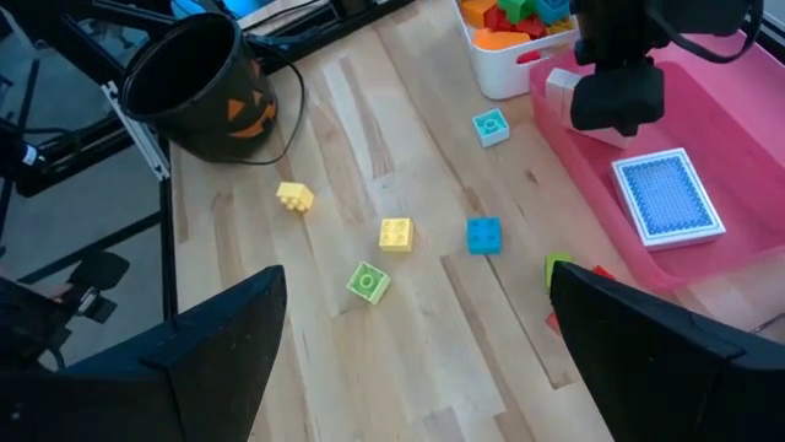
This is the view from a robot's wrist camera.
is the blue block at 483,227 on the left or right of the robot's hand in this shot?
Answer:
Right
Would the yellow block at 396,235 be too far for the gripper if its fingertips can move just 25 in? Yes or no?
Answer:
No
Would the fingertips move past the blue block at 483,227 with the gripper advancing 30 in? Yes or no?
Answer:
Yes
